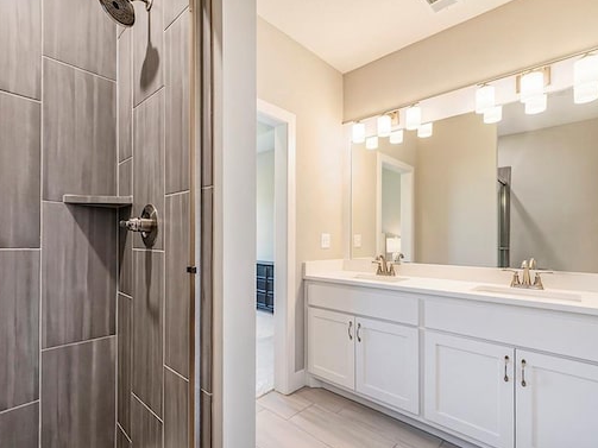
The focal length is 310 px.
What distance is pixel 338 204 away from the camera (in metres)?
2.81

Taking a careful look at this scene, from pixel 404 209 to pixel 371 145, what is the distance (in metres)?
0.62

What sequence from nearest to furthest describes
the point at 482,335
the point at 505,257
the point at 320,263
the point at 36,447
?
the point at 36,447 < the point at 482,335 < the point at 505,257 < the point at 320,263

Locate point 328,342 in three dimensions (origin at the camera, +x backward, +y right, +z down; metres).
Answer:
(-2.32, 0.21, 0.88)

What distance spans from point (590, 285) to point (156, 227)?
222cm

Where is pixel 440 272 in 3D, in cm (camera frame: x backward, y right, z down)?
(-233, 101, 35)

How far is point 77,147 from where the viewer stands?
1.28 meters

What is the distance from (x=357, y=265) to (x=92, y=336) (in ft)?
6.54

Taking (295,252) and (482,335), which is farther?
(295,252)

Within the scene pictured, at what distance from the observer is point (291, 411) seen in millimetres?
2090

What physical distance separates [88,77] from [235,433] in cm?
152

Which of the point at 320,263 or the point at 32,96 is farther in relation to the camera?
the point at 320,263

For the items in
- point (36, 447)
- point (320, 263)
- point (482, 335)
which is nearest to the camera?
point (36, 447)

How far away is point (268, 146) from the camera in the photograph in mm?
4872

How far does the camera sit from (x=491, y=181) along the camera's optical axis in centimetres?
220

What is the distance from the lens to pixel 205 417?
2.87 feet

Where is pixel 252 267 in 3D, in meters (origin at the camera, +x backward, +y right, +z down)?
(-0.96, -0.15, 0.14)

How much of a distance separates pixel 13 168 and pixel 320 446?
200cm

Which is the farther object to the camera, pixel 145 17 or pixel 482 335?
pixel 482 335

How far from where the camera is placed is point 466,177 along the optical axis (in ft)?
7.60

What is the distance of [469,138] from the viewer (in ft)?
7.54

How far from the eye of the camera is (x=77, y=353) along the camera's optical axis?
1260 millimetres

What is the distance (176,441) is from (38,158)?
1.18 metres
